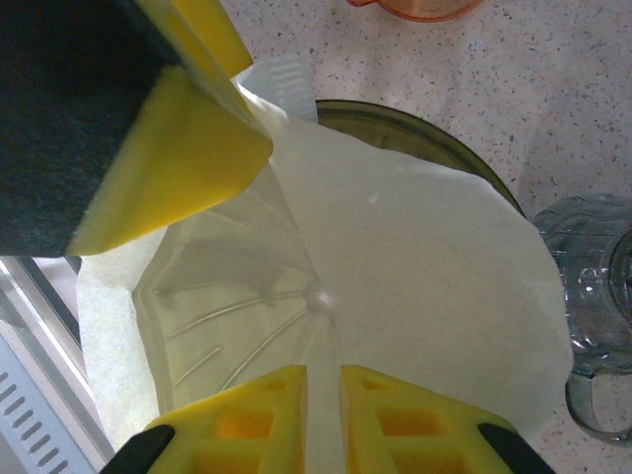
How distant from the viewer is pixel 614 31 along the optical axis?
0.268 metres

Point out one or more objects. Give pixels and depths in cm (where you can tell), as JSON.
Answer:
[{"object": "coffee filter", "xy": [425, 267]}, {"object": "olive dripper", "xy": [434, 133], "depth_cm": 9.7}]

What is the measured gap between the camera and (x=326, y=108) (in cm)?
9.8

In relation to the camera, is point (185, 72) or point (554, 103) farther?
point (554, 103)

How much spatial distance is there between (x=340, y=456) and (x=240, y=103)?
3.30 inches

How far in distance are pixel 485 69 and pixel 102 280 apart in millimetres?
283

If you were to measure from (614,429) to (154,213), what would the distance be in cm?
30.7

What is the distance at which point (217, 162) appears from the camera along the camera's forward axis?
0.063m

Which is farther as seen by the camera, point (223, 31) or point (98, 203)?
point (223, 31)

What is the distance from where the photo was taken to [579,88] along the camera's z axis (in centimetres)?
26.6

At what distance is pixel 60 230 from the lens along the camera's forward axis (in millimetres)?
53

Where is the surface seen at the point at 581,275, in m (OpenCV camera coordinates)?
(0.130, 0.017, 0.189)

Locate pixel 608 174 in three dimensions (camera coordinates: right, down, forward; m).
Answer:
(0.197, -0.045, 0.259)

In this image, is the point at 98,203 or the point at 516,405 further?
the point at 516,405

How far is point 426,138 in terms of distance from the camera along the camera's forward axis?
9.8 cm

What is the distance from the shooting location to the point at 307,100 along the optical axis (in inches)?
3.56

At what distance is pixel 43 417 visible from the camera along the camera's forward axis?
0.270 m

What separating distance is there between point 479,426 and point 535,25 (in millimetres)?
308
